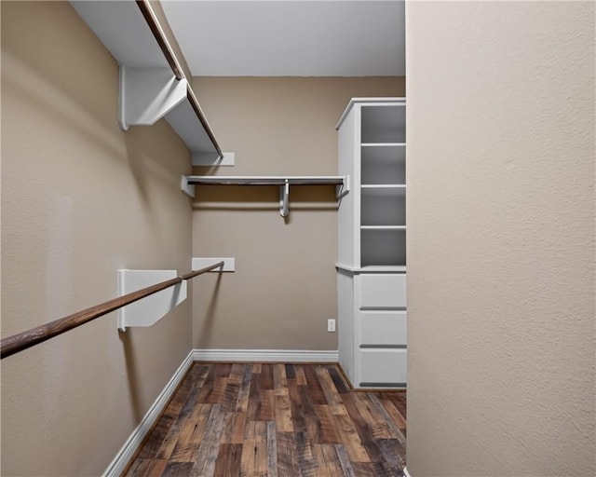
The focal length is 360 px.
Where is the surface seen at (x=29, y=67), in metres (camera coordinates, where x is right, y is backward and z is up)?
(-0.72, -0.95, 0.46)

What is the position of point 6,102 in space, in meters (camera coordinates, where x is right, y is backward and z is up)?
(-0.71, -0.86, 0.33)

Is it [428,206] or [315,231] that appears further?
[315,231]

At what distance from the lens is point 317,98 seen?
118 inches

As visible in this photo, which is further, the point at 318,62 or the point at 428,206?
the point at 318,62

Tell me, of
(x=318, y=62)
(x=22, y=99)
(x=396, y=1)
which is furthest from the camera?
(x=318, y=62)

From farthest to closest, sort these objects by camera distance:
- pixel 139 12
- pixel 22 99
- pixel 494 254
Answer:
1. pixel 139 12
2. pixel 22 99
3. pixel 494 254

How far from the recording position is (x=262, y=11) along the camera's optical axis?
2170 millimetres

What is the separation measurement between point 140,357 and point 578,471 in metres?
1.72

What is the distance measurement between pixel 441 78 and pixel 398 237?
6.29ft

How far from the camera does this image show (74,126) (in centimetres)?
116

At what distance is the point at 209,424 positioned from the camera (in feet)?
6.22

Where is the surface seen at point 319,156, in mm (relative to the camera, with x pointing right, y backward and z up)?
(184, -2982, 685)

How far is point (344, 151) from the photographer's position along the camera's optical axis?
110 inches

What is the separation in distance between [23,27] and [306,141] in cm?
222

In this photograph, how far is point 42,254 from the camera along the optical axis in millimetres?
1004

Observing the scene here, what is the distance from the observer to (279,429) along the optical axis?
1836 millimetres

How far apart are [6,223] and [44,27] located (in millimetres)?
583

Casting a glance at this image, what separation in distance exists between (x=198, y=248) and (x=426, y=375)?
2.23 meters

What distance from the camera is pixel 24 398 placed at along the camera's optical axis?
922 mm

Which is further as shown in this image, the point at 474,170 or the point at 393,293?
the point at 393,293

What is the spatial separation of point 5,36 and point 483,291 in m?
1.27

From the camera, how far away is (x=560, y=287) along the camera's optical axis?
57 cm
